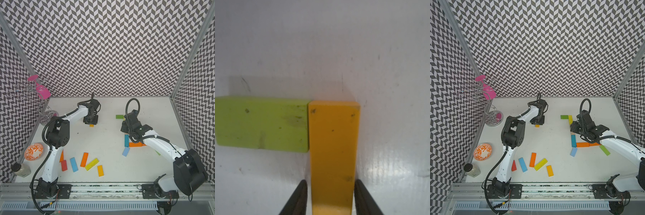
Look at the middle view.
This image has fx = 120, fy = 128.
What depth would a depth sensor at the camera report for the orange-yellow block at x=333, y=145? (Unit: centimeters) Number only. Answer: 7
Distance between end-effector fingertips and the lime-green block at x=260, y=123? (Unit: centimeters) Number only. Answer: 6
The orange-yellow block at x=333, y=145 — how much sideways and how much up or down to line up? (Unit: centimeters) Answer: right 1, up 4
